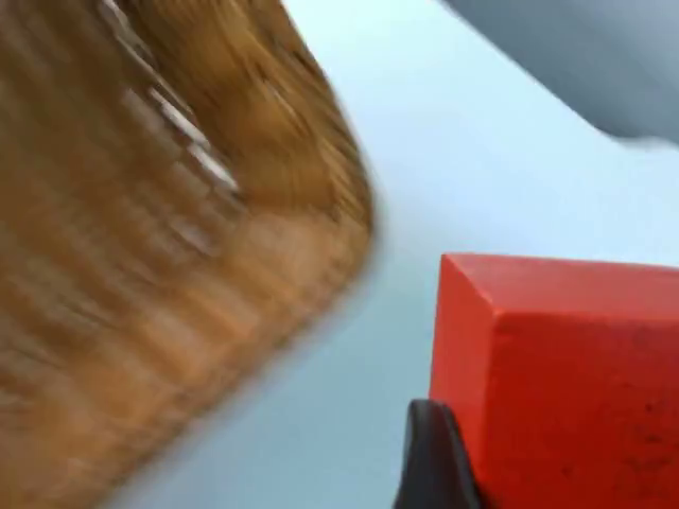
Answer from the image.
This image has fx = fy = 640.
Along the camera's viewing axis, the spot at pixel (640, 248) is 40.5 centimeters out.
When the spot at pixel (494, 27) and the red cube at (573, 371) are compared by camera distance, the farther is the spot at pixel (494, 27).
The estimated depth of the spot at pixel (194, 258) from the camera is 34.0 centimeters.
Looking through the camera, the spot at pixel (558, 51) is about 41.8 centimeters away.
